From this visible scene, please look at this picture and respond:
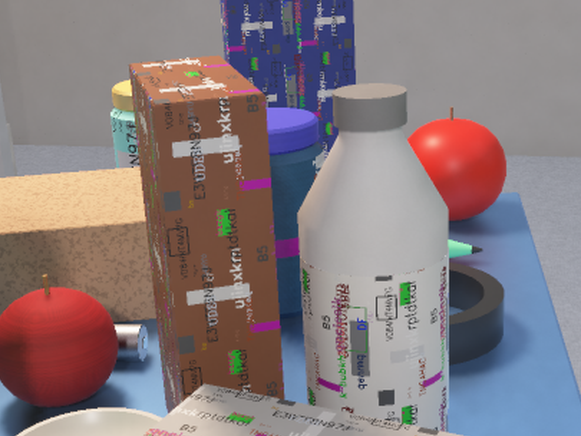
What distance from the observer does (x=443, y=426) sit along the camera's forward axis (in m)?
0.444

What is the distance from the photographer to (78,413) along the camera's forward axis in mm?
479

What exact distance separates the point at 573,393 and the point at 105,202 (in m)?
0.307

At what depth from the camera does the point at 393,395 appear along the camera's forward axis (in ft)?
1.382

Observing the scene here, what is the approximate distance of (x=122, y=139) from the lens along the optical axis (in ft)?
2.514

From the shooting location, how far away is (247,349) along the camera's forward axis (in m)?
0.413

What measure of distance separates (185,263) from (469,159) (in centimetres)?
37.6

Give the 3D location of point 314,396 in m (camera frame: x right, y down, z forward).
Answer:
(0.011, 0.078, 0.440)

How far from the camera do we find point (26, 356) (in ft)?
1.620

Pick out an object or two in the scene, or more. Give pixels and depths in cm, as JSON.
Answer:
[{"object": "box", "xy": [52, 240], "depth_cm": 60.1}, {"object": "bottle", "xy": [376, 270], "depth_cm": 40.3}]

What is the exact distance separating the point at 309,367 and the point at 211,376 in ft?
0.161

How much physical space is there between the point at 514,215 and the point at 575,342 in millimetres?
1752

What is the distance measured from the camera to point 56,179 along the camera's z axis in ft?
2.291

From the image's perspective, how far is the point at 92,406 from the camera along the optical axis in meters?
0.523

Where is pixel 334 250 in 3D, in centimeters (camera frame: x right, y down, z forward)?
(1.8, 1.3, 40.6)
